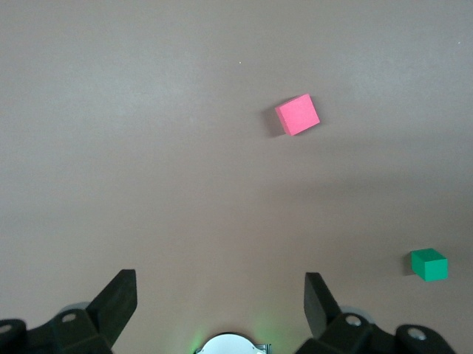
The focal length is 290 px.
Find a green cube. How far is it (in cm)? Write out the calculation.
Location: (429, 264)
Opposite edges: (428, 248), (430, 281)
Span in pixels = √((430 − 428)² + (281 − 248)²) = 33 px
Real span ≈ 7.2 cm
Depth = focal length × real span / span in pixels = 290 × 7.2 / 33 = 63.3 cm
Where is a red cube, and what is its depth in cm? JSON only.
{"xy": [297, 113], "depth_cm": 53.3}
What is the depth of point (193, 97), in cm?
58.3
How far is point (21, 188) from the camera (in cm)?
62.4
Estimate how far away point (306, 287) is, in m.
0.15
